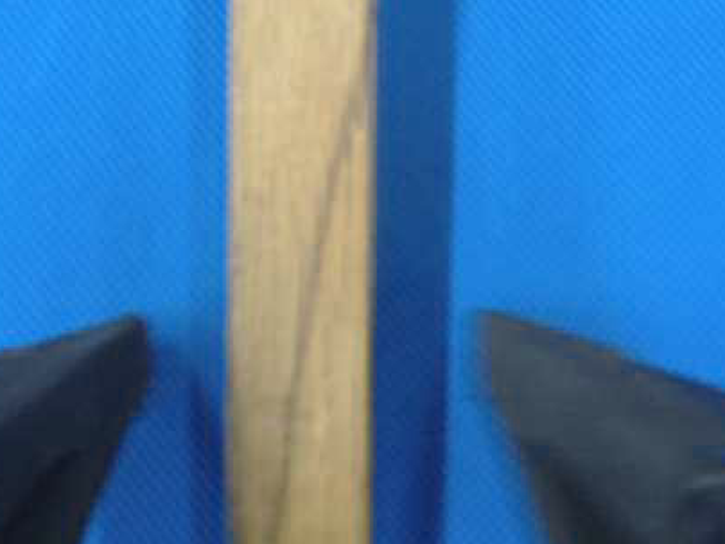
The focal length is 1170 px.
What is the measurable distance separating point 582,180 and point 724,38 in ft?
0.10

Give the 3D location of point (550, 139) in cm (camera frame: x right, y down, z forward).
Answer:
(2.7, -1.9, 17.1)

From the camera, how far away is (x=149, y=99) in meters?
0.16

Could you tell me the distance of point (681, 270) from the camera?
16.9 cm

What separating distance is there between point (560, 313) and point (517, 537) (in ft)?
0.10

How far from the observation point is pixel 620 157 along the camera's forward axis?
17.1 centimetres

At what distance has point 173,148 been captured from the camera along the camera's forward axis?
162mm

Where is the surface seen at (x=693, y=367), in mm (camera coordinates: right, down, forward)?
(47, 14, 167)

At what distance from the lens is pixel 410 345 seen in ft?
0.54

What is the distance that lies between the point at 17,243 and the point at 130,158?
0.02 metres

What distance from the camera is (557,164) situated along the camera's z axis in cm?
17.1

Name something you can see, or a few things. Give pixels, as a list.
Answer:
- handle [304,293]

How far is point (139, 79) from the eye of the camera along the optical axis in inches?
6.43

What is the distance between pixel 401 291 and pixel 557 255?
2.3 centimetres

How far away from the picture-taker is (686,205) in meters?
0.17
